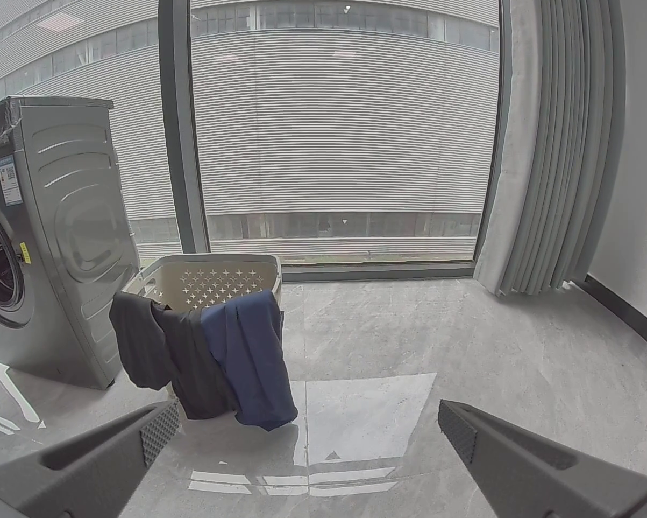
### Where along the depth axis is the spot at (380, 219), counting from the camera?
Roughly 135.3cm

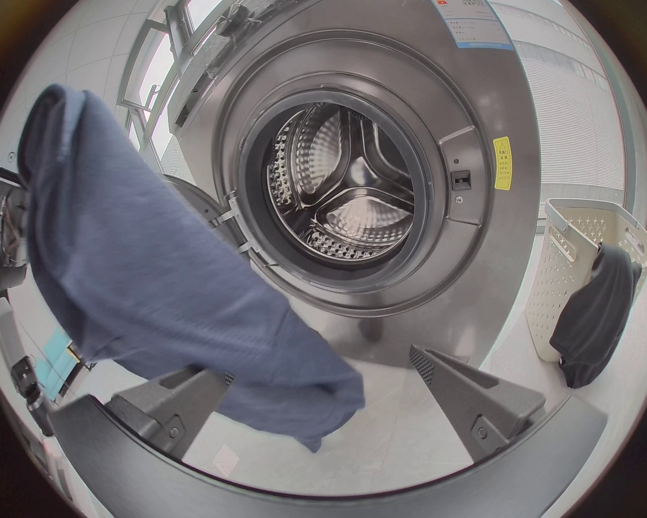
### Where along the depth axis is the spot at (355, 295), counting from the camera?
Roughly 32.2cm

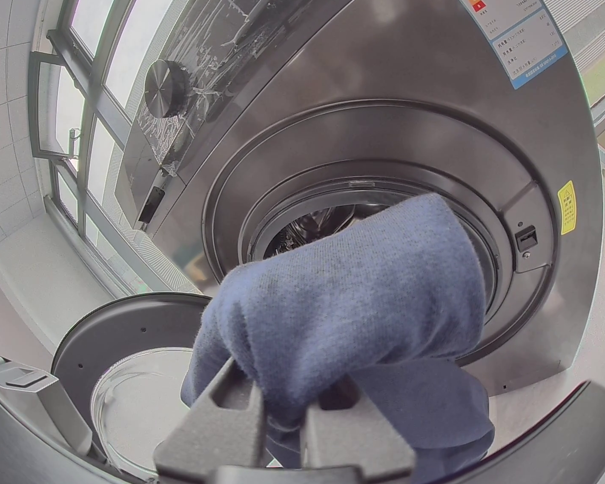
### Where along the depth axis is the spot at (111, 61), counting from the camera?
Roughly 83.6cm

